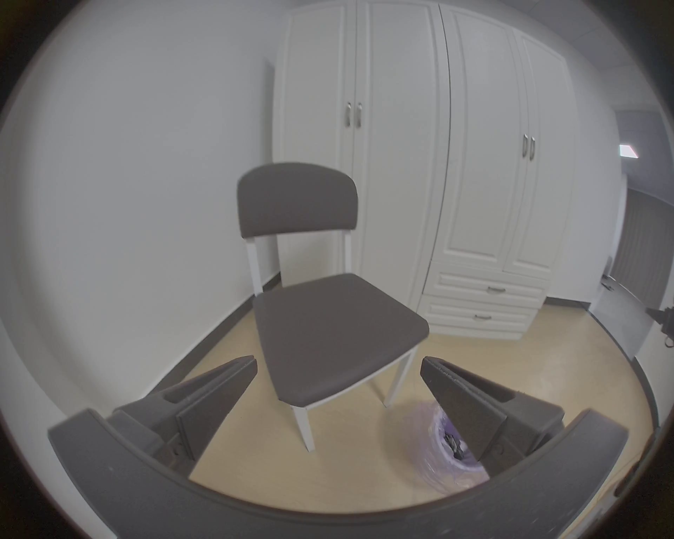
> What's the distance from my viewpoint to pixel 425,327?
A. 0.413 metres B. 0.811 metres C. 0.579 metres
A
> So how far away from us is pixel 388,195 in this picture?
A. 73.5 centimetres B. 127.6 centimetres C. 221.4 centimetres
A
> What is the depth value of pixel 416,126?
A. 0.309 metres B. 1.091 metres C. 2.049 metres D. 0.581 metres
D
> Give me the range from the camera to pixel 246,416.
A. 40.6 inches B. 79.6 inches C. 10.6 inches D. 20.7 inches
D
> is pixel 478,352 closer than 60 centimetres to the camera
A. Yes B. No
B
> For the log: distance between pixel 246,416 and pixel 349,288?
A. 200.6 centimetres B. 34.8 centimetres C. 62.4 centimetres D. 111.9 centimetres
C
